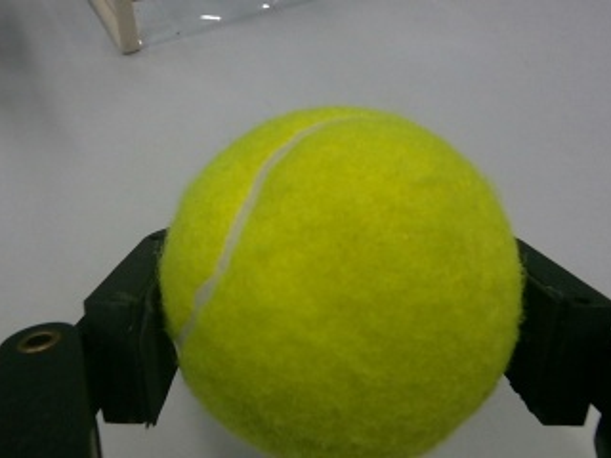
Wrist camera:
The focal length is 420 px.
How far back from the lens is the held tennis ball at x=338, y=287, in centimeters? 5.8 centimeters or so.
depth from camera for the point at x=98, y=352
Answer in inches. That's 2.6 inches.
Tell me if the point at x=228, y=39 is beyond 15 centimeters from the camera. Yes.
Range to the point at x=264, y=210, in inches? The depth is 2.4 inches.
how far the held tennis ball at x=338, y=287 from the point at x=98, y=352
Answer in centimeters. Approximately 4.0 centimeters.
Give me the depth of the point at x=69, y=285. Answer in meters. Somewhere near 0.159 meters.
